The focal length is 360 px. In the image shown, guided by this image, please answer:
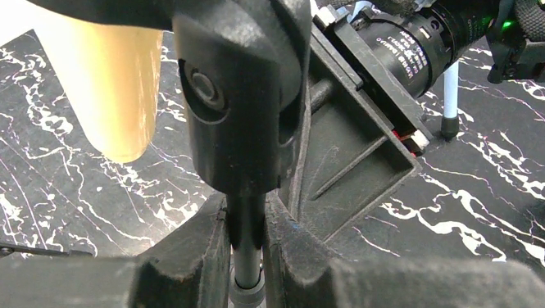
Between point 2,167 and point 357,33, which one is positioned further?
point 2,167

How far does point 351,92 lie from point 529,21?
115 mm

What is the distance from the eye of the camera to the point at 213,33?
6.2cm

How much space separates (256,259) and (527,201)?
0.38m

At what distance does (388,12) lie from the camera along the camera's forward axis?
0.21 m

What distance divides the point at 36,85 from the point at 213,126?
1.531ft

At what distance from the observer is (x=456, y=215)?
374mm

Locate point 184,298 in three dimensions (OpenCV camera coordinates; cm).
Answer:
(-1.2, 1.9, 4.6)

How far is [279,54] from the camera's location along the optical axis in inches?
2.77

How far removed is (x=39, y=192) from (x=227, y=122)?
366mm

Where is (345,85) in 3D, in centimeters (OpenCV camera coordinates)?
(3.6, -3.4, 17.9)

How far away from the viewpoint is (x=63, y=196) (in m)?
0.35

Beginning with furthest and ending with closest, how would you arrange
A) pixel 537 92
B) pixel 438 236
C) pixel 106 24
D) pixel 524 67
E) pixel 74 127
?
pixel 537 92 → pixel 74 127 → pixel 438 236 → pixel 524 67 → pixel 106 24

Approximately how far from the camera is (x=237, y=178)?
8.9 centimetres

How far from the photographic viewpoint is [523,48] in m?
0.21

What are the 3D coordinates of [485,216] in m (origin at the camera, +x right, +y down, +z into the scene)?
(0.219, 0.065, 0.375)

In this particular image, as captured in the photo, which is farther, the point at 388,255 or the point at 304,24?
the point at 388,255

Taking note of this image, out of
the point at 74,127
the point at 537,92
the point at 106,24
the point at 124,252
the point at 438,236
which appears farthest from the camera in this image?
the point at 537,92

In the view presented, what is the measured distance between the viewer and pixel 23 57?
0.46 meters

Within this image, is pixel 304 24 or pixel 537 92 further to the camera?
pixel 537 92

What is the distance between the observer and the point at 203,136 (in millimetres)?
82

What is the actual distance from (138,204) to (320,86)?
0.825 feet

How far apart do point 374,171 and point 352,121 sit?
29 millimetres
